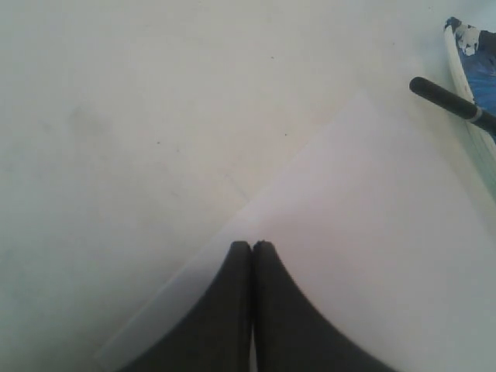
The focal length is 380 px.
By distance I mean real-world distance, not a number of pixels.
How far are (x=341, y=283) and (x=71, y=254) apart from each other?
0.302 ft

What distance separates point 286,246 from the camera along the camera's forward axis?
0.137m

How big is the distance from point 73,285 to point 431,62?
0.292m

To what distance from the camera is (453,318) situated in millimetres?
162

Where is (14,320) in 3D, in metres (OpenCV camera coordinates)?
(-0.053, 0.035, 0.088)

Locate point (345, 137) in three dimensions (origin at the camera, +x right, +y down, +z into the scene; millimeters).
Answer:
(49, -15, 189)

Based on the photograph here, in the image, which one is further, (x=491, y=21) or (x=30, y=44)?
(x=491, y=21)

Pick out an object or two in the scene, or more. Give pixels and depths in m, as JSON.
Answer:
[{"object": "paper", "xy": [372, 234], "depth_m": 0.163}, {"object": "brush", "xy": [449, 102], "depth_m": 0.224}]

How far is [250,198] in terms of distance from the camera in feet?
0.459

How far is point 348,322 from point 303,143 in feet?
0.245

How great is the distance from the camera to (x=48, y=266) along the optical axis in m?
0.097

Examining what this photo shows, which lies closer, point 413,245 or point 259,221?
point 259,221

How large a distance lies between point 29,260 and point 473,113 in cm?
23.0

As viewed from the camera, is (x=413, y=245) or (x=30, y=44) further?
(x=413, y=245)

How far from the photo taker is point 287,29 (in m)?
0.210

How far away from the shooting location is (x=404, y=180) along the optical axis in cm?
19.7

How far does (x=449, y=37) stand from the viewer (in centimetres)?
26.8

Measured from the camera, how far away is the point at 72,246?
0.102 meters
